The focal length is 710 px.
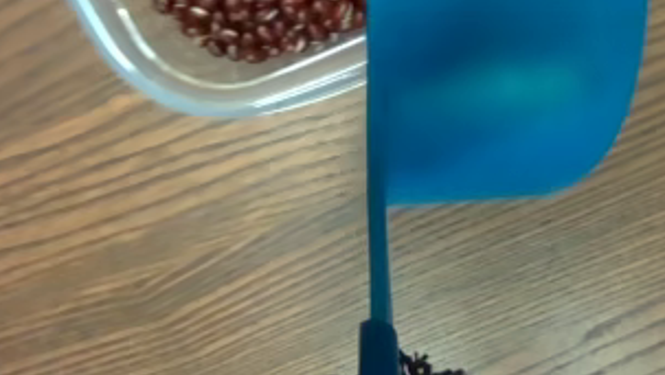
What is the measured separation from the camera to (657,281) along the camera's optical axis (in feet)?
0.945

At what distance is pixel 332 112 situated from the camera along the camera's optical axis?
0.281 metres

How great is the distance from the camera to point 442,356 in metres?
0.309

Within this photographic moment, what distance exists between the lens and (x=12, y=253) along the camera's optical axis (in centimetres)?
31.6

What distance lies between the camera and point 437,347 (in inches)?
12.13

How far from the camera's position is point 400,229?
0.293m

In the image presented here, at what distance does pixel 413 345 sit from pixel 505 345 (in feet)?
0.130

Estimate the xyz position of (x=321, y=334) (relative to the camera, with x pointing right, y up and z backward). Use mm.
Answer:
(-4, -63, -312)

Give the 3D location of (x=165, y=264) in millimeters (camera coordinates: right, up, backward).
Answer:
(-69, -32, -309)

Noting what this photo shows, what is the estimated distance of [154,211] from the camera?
302mm

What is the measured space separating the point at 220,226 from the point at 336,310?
0.198 feet

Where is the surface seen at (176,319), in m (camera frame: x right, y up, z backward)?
(-0.066, -0.056, -0.317)

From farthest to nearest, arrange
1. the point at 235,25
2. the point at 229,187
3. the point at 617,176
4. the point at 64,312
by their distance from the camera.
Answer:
1. the point at 64,312
2. the point at 229,187
3. the point at 617,176
4. the point at 235,25

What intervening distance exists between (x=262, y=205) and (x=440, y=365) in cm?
10.4

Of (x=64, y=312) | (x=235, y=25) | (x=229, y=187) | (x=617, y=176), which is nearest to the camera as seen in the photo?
(x=235, y=25)

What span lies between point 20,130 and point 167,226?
0.227 feet

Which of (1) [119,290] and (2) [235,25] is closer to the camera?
(2) [235,25]

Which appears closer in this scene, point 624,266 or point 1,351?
point 624,266

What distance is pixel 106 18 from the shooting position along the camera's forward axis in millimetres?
208

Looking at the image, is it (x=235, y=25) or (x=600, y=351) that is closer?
(x=235, y=25)

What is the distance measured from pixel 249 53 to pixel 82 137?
0.098m

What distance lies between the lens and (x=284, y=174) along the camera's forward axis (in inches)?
11.47

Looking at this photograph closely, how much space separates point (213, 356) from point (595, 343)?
16.6cm
